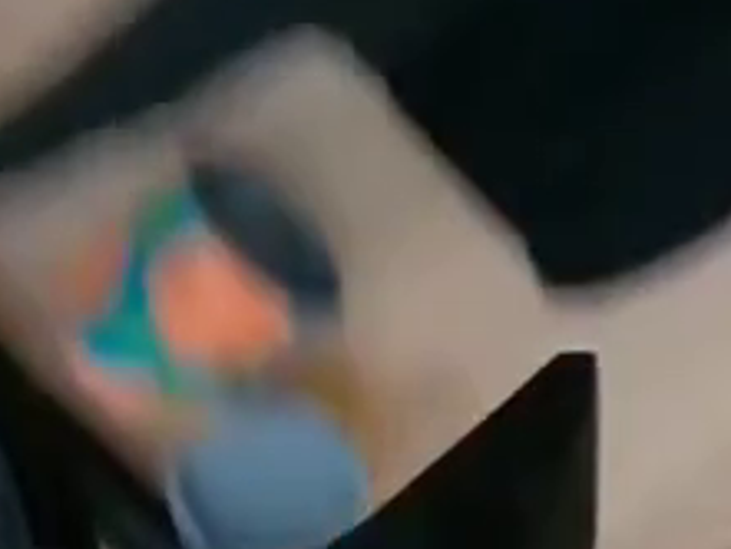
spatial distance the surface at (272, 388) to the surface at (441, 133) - 3.8 inches
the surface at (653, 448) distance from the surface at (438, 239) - 4.6 inches
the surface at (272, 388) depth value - 13.9 inches
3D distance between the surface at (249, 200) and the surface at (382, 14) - 3.0 inches
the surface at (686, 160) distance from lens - 12.7 inches
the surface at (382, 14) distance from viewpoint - 12.6 inches
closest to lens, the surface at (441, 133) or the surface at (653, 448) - the surface at (441, 133)
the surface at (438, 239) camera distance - 14.2 inches
